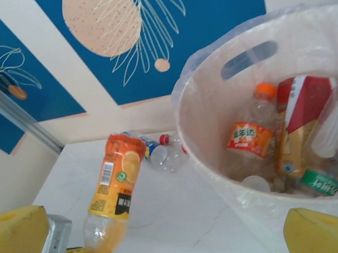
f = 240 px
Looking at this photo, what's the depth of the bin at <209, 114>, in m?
Estimated at 0.348 meters.
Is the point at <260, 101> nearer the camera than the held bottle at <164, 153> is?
yes
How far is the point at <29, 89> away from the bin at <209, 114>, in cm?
That's roughly 61.6 centimeters.
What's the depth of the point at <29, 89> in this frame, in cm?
It's about 71.6 centimeters away.
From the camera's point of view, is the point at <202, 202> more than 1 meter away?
no
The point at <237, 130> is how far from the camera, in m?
About 0.359 meters.
